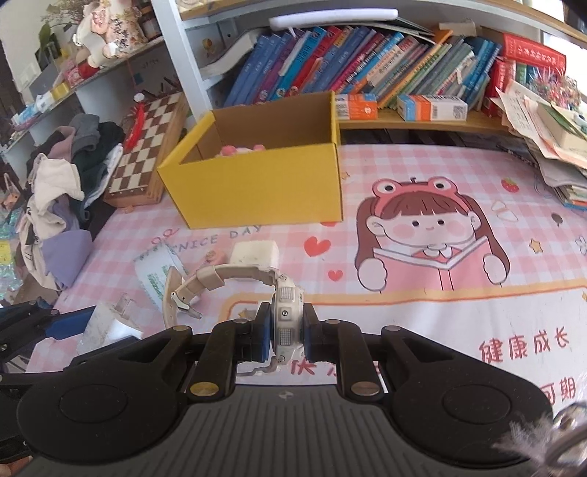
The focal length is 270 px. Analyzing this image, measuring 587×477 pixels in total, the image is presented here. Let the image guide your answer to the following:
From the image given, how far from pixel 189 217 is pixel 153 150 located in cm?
21.6

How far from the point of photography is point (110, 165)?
51.9cm

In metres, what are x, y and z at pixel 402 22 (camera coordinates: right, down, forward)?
(0.236, -0.445, 0.374)

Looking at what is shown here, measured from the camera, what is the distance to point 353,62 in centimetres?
44.8

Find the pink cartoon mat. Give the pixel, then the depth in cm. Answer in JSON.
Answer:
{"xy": [440, 228], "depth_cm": 32.1}

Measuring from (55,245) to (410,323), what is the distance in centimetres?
60.3

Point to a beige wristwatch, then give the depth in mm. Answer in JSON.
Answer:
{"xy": [288, 312], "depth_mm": 122}

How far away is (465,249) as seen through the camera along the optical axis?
0.955 ft

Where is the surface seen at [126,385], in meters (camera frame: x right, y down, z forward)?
(-0.037, 0.033, 0.050)

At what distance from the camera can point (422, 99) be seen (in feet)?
1.442

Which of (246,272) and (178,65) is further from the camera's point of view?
(178,65)

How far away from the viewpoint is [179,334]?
0.085 metres

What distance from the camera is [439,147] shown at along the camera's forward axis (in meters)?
0.450

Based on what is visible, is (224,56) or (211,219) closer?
(211,219)

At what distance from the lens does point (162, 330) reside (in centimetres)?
30.4

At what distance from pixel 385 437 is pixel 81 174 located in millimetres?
672

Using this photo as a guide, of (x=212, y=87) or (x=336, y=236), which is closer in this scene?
(x=336, y=236)

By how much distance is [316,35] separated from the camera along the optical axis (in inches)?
16.70

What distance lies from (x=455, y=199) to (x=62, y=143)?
0.839 m
